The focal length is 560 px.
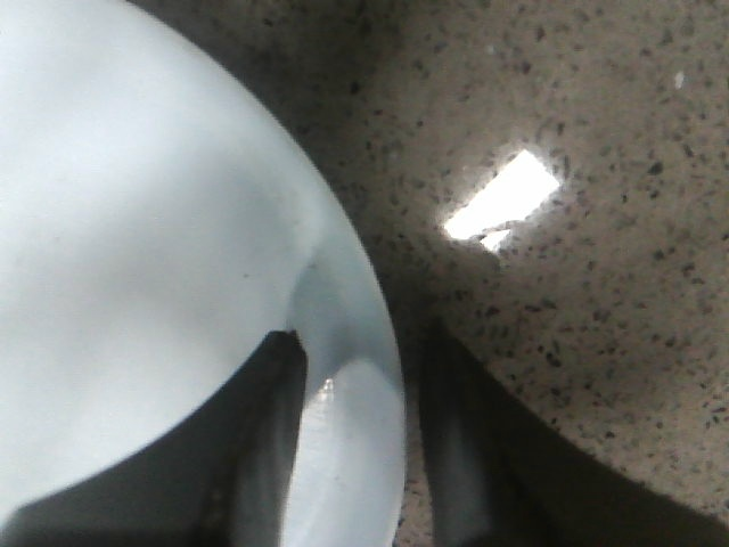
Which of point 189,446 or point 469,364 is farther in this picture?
point 469,364

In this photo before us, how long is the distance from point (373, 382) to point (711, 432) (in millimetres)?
76

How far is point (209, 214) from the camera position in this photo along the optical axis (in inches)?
4.48

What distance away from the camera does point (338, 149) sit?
115 mm

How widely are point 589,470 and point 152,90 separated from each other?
9.5 centimetres

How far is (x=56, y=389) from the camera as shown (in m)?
0.124

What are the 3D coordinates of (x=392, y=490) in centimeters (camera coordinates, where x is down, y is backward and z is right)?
(5.2, -12.1, 0.6)

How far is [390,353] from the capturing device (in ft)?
0.378

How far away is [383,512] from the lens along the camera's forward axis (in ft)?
0.403

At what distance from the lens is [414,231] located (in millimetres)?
118

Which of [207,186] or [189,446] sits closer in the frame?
[189,446]

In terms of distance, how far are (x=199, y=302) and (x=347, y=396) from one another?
3.7cm

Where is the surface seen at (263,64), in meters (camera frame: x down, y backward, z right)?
(-0.037, -0.113, -0.021)

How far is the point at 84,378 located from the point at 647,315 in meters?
0.122

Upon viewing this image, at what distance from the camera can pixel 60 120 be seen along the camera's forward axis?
0.358 ft

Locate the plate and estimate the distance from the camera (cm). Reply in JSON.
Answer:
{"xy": [138, 263], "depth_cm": 11.7}

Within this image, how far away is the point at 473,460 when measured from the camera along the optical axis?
0.083m

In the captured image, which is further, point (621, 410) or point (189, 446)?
point (621, 410)
